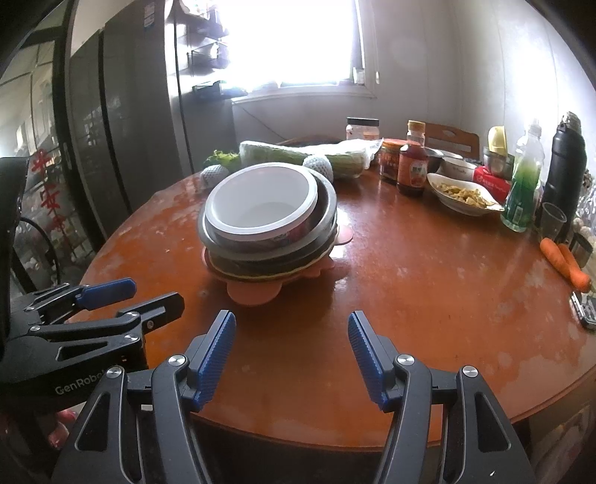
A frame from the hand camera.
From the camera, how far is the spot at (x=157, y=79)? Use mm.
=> 627 mm.
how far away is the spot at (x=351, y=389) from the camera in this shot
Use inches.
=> 5.6 in.
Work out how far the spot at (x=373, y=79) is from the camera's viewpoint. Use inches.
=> 40.6 in.
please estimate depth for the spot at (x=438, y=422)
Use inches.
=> 4.2 in.
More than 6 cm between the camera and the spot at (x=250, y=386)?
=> Yep.
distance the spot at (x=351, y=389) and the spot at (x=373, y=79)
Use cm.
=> 152.9 cm.
